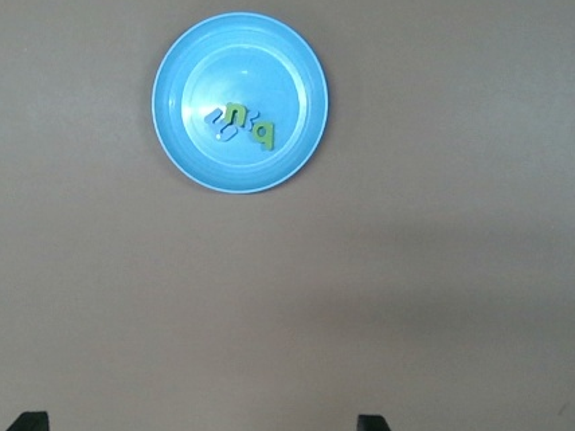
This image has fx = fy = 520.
Q1. Straight-line distance, the spot at (26,30) to the spot at (446,414) (inches)? A rough figure will do.
A1. 27 inches

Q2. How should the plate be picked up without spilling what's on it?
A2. Grip it gently by the rim and keep it level so the small pieces don't slide off.

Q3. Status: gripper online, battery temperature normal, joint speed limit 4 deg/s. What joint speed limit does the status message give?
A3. 4 deg/s

Q4. depth from camera for the spot at (171,108)
I need it in inches. A rough figure will do.
A4. 24 inches

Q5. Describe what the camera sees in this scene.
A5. A round plate holding a few small letter-shaped pieces sits near the top of a plain, flat surface. The rest of the surface is mostly empty, with soft shadows on the right. Two dark tips, probably the gripper's, show at the bottom edge.

Q6. I need the actual distance from the spot at (431,285) to the blue plate located at (204,65), not the on-screen one. I need it in inches. A rough figure will do.
A6. 15 inches

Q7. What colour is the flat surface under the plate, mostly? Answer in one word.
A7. Brown

Q8. What's the depth to the blue plate located at (204,65) (inches)? A rough figure will do.
A8. 24 inches

